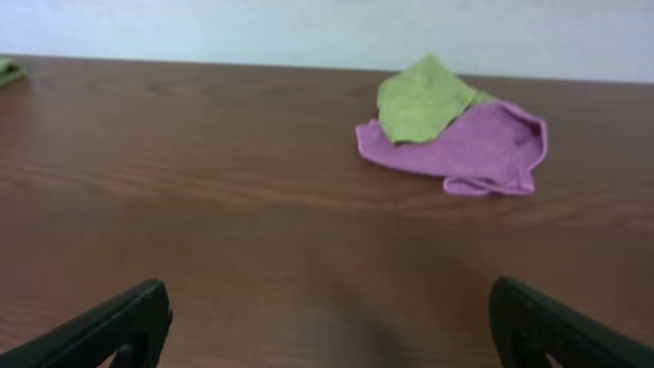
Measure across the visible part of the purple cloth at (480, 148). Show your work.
Actual size ~ 21.1 cm
Edge pixels: (359, 148), (547, 148)
Apparent size = 547 - 359 = 188 px
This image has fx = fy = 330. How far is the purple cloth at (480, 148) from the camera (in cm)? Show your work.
Depth = focal length * actual size / apparent size = 330 * 21.1 / 188 = 37.0 cm
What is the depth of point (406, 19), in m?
0.550
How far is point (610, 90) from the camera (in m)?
0.548
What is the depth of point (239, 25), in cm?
58.6
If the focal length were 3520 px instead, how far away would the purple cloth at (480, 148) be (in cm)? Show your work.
Depth = focal length * actual size / apparent size = 3520 * 21.1 / 188 = 395.1 cm
